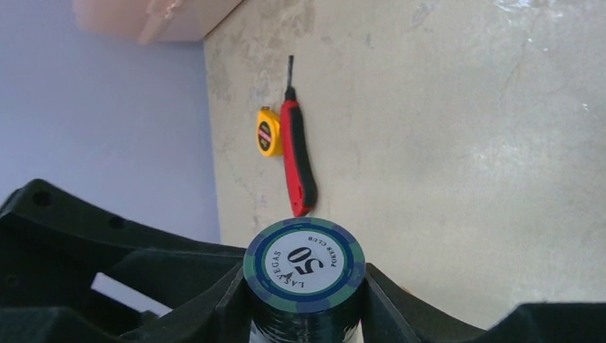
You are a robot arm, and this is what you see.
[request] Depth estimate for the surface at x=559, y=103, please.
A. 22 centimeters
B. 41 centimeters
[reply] A
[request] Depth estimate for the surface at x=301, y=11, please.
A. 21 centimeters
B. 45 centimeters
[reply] B
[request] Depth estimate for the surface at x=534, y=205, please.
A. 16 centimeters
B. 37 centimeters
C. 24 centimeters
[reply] C
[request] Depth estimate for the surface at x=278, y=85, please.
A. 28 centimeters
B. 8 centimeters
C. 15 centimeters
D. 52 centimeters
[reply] D
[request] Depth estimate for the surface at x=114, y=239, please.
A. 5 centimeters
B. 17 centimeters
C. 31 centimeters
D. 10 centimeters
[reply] B
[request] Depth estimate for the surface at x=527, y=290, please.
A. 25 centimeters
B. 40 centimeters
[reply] A
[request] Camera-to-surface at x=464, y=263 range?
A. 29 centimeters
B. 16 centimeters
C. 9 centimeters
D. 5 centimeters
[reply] A
